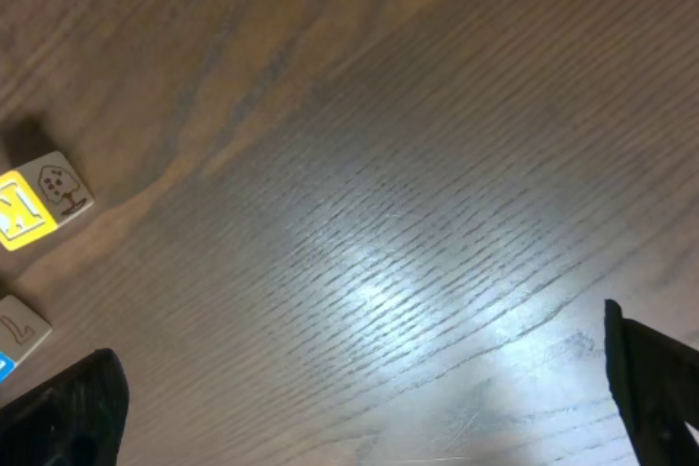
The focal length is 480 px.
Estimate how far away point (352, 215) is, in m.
0.230
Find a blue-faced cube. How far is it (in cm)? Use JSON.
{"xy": [2, 336], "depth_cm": 24.0}
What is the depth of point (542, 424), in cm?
27.3
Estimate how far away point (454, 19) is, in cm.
19.5
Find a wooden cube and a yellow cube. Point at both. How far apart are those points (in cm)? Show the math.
Wooden cube: at (35, 197), depth ~ 20.2 cm
Yellow cube: at (6, 202), depth ~ 20.3 cm
Offset across the image ~ 1.4 cm
Depth offset = 20.3 - 20.2 = 0.1 cm
Distance = sqrt(offset across the image**2 + depth offset**2) = sqrt(1.4**2 + 0.1**2) = 1.4 cm
